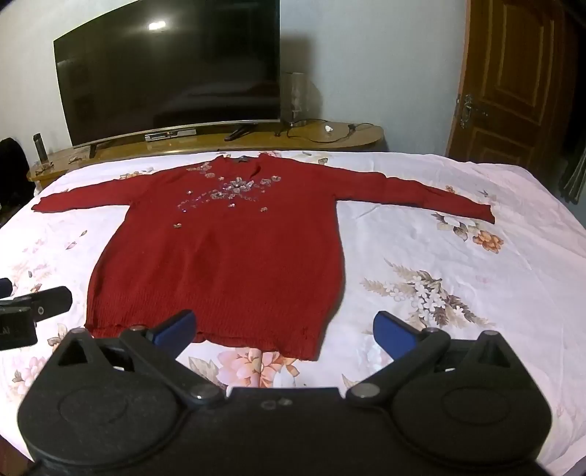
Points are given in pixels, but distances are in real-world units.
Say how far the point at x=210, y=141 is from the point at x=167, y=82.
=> Somewhere around 14.1 in.
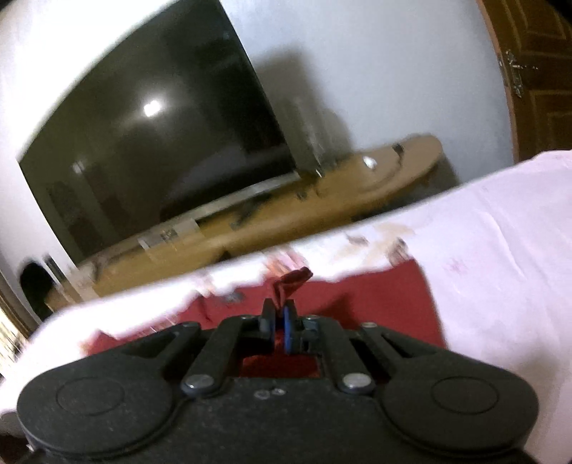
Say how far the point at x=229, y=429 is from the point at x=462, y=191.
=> Somewhere around 16.6 in.
